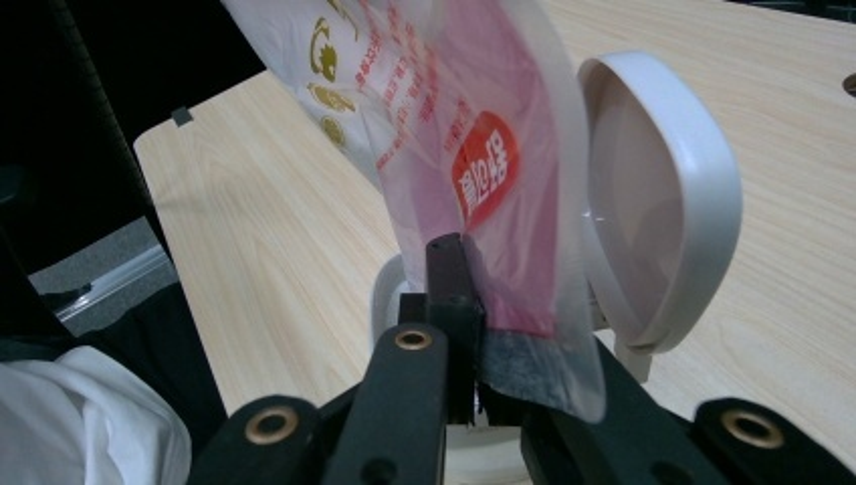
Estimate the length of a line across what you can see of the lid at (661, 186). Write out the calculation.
Physical span ≈ 7.4 cm
Edge pixels: (657, 60), (667, 349)
Apparent span = √((667 − 657)² + (349 − 60)²) = 289 px
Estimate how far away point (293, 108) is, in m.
0.504
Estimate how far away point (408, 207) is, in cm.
13.6
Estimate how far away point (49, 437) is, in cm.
30.0
